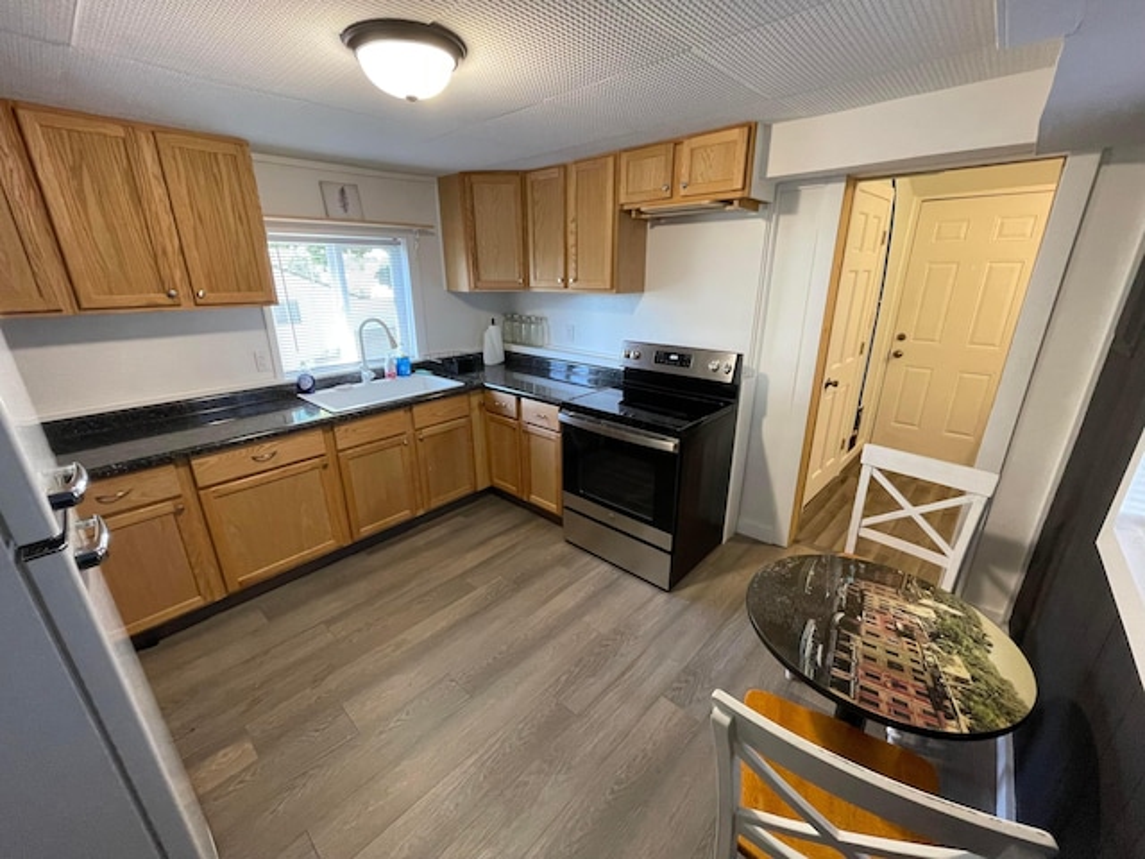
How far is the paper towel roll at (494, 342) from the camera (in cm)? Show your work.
Endpoints: (491, 319), (494, 365)
True span ≈ 36.2 cm
Apparent span = √((494 - 491)² + (365 - 319)²) = 46 px
Focal length ≈ 470 px
Distance from the camera = focal length × true span / apparent span = 470 × 36.2 / 46 = 369.9 cm
